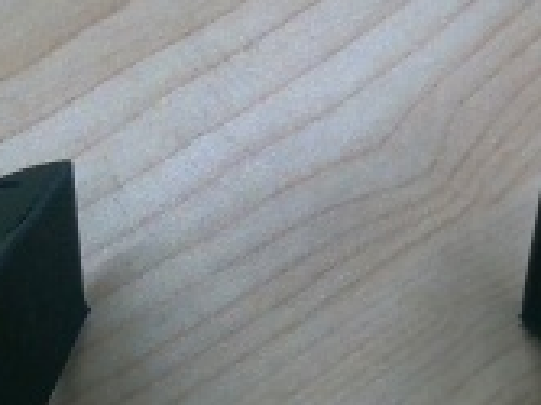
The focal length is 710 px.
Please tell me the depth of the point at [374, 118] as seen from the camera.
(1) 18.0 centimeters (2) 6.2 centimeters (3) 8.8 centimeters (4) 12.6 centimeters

4

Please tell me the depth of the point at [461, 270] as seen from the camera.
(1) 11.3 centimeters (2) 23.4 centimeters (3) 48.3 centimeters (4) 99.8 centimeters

1

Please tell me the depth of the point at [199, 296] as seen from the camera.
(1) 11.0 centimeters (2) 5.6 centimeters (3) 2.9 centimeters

1

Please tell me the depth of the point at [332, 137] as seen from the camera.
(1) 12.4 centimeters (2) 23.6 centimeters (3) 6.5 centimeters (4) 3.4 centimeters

1

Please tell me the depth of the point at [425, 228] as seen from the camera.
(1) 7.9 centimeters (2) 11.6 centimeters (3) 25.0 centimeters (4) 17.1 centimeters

2

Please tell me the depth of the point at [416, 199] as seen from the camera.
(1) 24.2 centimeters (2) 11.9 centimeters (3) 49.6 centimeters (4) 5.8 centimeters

2

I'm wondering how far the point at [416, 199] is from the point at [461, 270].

1.4 centimeters

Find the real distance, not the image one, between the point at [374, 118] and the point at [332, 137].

0.9 centimeters

